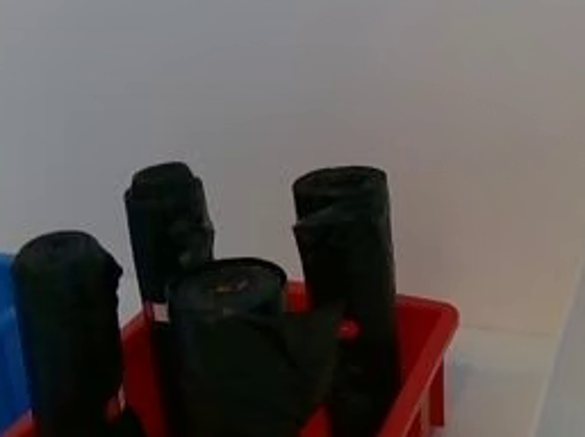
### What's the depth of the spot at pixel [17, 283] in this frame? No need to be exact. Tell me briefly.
Depth: 39 cm.

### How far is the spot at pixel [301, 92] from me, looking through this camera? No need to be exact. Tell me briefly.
Somewhere near 60 cm.

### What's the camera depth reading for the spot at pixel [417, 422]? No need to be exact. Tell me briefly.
Maybe 46 cm.

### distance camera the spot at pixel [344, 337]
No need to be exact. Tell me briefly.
Maybe 46 cm.

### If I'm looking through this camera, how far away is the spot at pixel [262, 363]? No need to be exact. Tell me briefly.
Estimated at 35 cm.

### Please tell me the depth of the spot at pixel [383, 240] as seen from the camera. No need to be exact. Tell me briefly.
About 44 cm from the camera.

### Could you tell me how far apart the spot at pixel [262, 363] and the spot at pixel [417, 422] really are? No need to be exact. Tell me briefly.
Around 15 cm.

